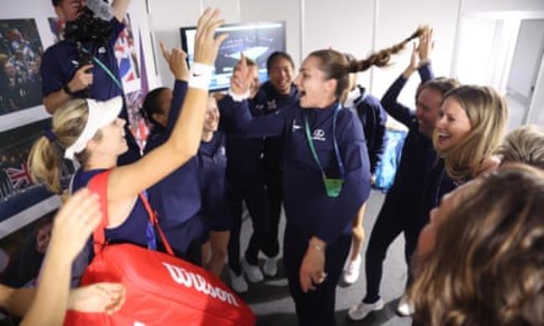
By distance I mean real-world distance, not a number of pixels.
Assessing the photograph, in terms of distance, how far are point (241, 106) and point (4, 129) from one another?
1259 millimetres

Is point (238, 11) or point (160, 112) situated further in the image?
point (238, 11)

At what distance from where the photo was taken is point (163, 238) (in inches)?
52.1

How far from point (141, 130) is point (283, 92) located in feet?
4.27

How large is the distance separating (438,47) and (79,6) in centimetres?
384

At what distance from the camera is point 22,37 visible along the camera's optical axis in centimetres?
188

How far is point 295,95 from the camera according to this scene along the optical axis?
8.86 ft

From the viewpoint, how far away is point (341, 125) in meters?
1.51

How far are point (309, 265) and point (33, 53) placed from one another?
1.91m

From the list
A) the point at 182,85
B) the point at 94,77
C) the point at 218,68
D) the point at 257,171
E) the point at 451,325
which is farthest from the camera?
the point at 218,68

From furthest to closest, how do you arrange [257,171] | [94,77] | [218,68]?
[218,68] > [257,171] > [94,77]

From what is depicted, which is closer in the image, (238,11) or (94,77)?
(94,77)

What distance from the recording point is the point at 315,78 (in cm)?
155

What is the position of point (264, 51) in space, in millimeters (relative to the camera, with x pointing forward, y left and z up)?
(4328, 100, 1409)

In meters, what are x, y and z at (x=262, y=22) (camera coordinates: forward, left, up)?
(4.25, 0.12, 1.75)

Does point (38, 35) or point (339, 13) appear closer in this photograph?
point (38, 35)

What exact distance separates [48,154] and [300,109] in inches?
41.7

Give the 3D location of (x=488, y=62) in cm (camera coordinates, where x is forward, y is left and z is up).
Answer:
(445, -281, 131)

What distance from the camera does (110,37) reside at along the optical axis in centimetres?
196

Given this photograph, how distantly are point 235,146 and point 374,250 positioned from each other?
1.13 m

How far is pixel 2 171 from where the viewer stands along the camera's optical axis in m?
1.81

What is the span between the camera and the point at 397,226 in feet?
6.72

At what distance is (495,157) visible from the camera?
1.36m
